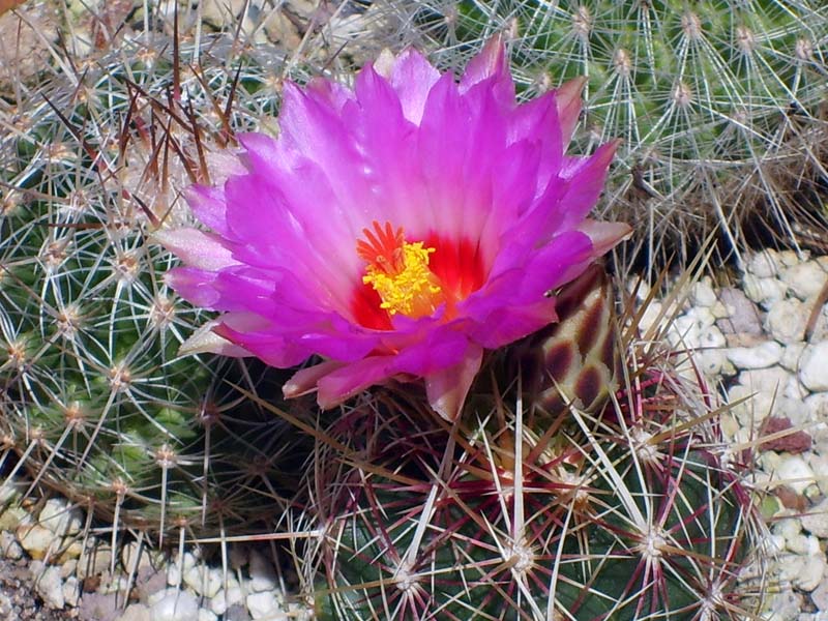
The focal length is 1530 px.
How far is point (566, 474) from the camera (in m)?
0.221
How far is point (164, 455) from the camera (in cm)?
26.7
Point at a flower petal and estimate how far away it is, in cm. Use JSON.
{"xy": [453, 384], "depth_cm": 20.4}
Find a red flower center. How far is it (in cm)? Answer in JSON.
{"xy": [412, 275], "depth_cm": 22.2}
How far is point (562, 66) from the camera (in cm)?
29.1
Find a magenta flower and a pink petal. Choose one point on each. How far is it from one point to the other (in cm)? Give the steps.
Magenta flower: at (397, 229), depth ≈ 22.7 cm
Pink petal: at (196, 247), depth ≈ 22.0 cm
Offset across the image ≈ 2.9 cm
Depth offset = 22.7 - 22.0 = 0.7 cm
Straight-line distance = sqrt(offset across the image^2 + depth offset^2) = sqrt(2.9^2 + 0.7^2) = 3.0 cm
